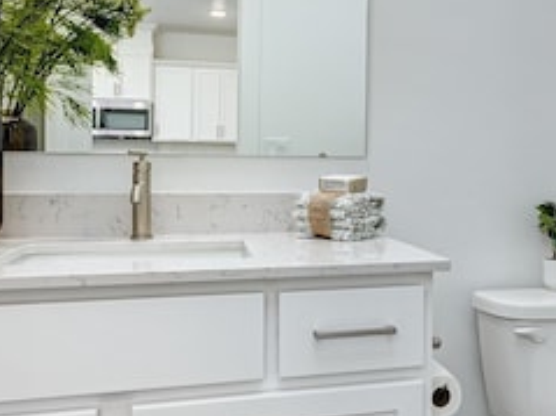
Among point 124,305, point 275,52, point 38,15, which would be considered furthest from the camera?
point 275,52

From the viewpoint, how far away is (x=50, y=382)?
1.15 m

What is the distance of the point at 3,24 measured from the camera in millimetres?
1451

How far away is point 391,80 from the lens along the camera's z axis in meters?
1.76

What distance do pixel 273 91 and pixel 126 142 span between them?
375 mm

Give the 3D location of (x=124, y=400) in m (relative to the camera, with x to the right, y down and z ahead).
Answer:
(-0.24, 0.31, 1.18)

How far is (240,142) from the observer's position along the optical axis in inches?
68.4

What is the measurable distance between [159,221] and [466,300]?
2.73ft

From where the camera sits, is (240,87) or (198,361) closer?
(198,361)

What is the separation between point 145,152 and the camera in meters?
1.71

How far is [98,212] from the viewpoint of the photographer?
1705 millimetres

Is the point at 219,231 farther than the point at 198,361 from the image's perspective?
Yes

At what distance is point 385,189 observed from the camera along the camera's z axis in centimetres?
178

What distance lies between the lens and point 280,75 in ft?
5.69

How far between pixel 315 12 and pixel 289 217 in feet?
1.73

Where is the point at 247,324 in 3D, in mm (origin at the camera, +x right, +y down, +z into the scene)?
(-43, 197, 1192)

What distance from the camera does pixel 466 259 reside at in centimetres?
181

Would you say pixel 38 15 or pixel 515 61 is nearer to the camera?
pixel 38 15

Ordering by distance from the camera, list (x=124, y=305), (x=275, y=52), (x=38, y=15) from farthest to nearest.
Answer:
(x=275, y=52) > (x=38, y=15) > (x=124, y=305)

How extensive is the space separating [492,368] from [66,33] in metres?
1.30

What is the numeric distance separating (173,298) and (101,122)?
2.26ft

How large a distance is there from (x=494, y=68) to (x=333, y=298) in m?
0.94

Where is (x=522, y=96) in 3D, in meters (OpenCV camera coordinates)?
(0.69, -0.32, 1.81)
